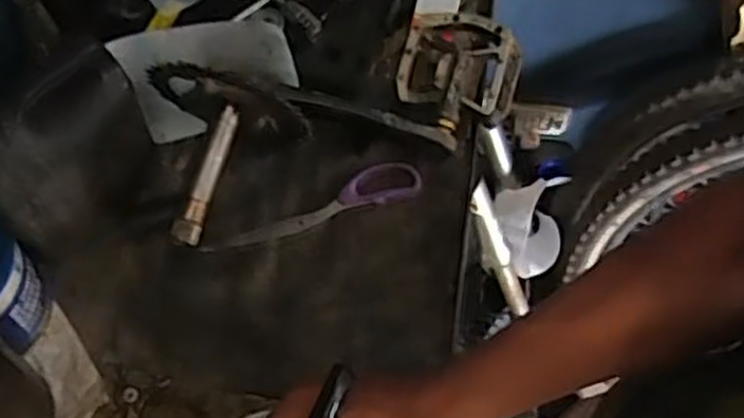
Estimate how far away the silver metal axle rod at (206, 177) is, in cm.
63.0
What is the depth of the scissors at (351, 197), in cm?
66.8
